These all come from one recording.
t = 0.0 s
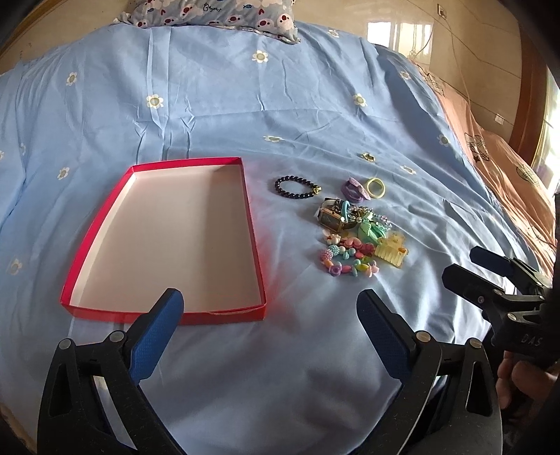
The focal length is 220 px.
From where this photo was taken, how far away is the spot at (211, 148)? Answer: 41.8 cm
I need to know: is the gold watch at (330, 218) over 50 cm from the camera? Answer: no
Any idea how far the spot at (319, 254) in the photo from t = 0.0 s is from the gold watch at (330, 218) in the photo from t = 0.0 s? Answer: 6.3 cm
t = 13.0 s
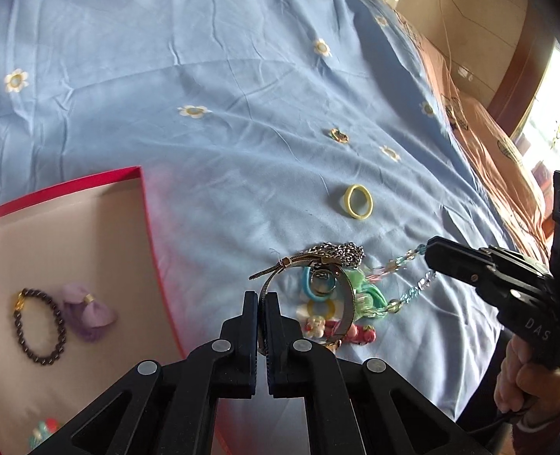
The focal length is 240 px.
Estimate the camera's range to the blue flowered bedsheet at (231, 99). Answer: 33.4 cm
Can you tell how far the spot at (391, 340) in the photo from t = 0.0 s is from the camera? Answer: 6.9 cm
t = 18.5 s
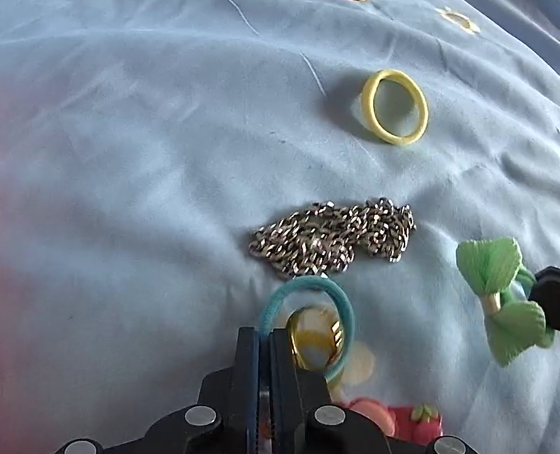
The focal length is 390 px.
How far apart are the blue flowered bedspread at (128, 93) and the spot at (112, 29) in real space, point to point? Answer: 5.1 cm
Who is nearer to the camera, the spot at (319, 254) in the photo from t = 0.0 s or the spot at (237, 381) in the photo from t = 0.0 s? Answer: the spot at (237, 381) in the photo from t = 0.0 s
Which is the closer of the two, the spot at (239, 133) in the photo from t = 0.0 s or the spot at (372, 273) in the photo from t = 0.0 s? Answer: the spot at (372, 273) in the photo from t = 0.0 s
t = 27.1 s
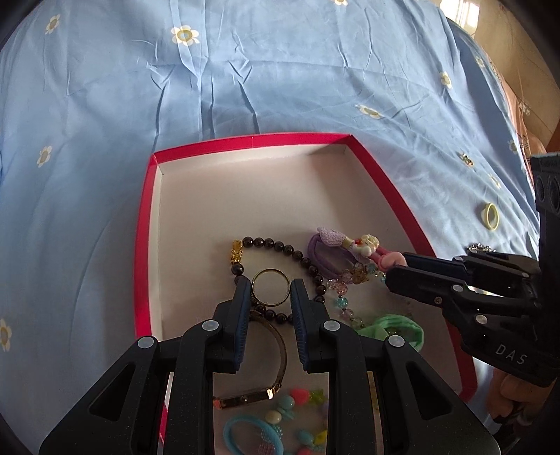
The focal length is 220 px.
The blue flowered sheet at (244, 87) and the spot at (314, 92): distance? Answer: 11.1 cm
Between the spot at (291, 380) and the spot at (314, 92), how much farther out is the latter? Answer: 18.4 cm
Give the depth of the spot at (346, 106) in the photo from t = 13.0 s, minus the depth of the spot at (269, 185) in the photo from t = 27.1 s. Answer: 25.1 cm
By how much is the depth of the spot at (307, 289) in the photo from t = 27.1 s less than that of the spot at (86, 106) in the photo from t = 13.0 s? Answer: 9.6 cm
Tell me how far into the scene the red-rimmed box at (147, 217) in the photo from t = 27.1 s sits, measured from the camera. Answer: 14.4 cm
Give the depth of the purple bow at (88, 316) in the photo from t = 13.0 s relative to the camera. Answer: 11.8 cm
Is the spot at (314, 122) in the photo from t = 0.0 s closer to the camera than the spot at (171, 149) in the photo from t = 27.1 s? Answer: no
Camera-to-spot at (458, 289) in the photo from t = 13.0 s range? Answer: 23.0 cm
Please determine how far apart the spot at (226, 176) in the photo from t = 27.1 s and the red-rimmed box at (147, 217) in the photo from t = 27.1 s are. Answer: 8.1 cm
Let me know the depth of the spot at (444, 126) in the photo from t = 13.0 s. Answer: 49.4 cm
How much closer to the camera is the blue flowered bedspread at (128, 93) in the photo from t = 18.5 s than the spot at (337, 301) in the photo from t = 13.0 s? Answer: 2.9 cm
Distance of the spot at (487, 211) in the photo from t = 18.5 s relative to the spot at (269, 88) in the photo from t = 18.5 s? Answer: 12.3 cm
